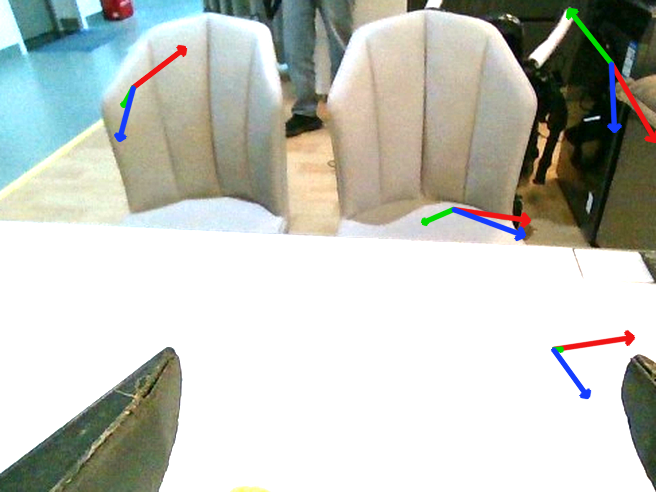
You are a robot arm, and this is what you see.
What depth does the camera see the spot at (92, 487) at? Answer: 7.3cm
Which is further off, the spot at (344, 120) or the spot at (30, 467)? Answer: the spot at (344, 120)
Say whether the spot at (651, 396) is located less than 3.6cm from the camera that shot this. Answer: nope
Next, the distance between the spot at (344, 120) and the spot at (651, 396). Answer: 104.4cm
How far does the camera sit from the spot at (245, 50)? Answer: 113.8cm
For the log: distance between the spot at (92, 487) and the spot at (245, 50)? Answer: 116.2cm
